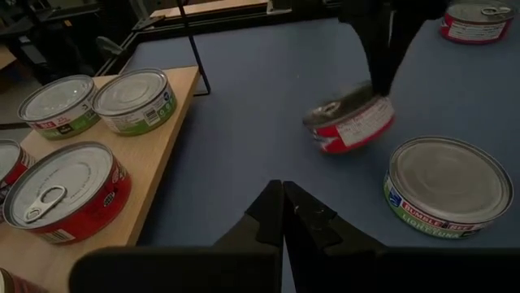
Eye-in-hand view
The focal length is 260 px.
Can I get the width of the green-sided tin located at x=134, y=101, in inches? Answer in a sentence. To grasp the green-sided tin located at x=134, y=101, the gripper must open about 3.0 in.
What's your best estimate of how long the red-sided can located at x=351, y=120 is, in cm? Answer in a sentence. At its longest, the red-sided can located at x=351, y=120 measures roughly 7.4 cm.
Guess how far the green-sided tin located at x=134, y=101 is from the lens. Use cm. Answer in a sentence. The green-sided tin located at x=134, y=101 has a depth from the camera of 27.8 cm.
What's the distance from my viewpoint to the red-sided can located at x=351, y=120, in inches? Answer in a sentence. The distance between the lens and the red-sided can located at x=351, y=120 is 9.0 in.
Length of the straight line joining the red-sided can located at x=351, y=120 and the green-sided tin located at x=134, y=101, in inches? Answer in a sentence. The direct distance between the red-sided can located at x=351, y=120 and the green-sided tin located at x=134, y=101 works out to 8.7 in.
